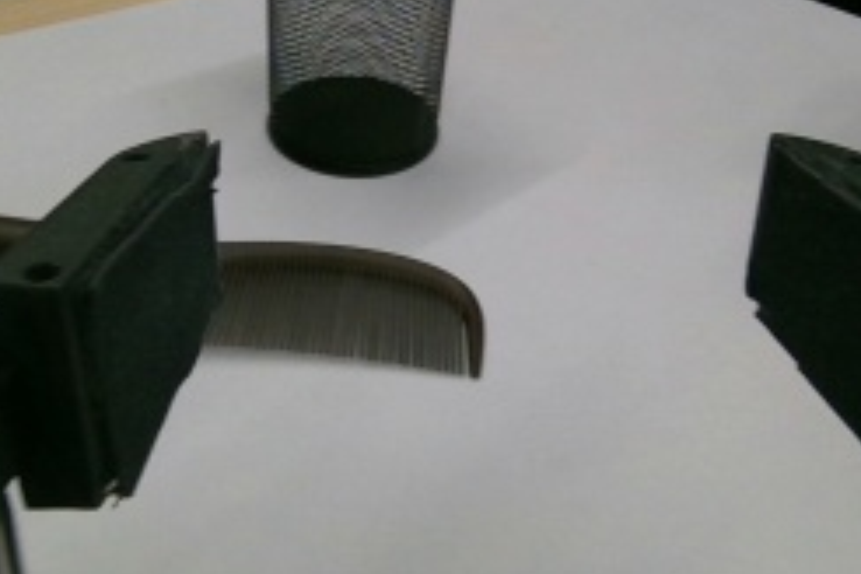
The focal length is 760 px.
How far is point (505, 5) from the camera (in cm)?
51.6
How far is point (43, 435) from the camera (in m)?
0.075
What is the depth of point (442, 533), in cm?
21.2
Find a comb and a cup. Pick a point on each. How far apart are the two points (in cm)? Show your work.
Comb: pixel (327, 299), depth ≈ 27.3 cm
Cup: pixel (379, 15), depth ≈ 29.8 cm
Difference across the image ≈ 10.8 cm
Depth difference = 29.8 - 27.3 = 2.5 cm
Total distance = √(difference across the image² + depth difference²) = √(10.8² + 2.5²) = 11.1 cm
